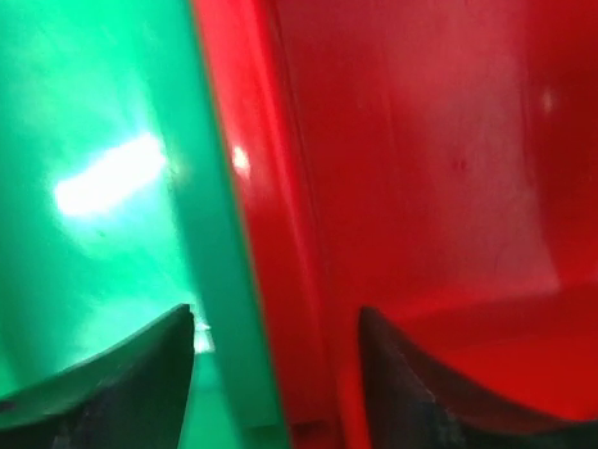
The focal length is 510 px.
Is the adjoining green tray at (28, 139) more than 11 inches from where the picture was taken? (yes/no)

No.

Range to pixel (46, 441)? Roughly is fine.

It's about 2 inches away.

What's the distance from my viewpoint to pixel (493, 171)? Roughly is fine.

6 inches.

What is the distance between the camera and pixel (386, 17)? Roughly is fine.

Approximately 6 inches.

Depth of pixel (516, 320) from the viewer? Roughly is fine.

Maybe 7 inches.

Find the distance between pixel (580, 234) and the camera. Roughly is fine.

Its depth is about 6 inches.

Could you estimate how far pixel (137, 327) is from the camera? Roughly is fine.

Pixel (137, 327) sits about 7 inches away.

